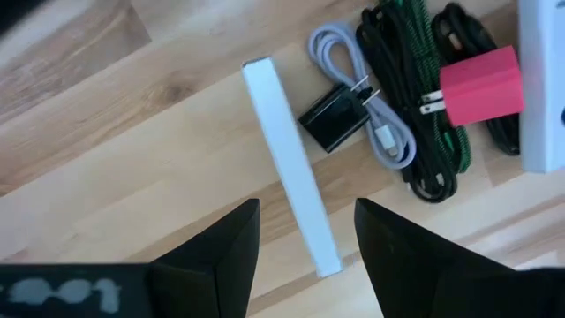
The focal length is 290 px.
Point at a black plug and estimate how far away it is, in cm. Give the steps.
Pixel: (331, 119)
Endpoints: (326, 94), (357, 130)
Span in pixels = sqrt((357 - 326)^2 + (130 - 94)^2) = 48 px
True span ≈ 3.1 cm
Distance = focal length * true span / span in pixels = 290 * 3.1 / 48 = 18.7 cm
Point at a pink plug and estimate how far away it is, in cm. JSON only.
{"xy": [481, 84], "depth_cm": 16.5}
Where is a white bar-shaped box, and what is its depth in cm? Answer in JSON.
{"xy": [287, 159], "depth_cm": 13.7}
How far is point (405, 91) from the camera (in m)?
0.196
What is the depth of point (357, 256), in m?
0.253
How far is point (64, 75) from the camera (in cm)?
19.9
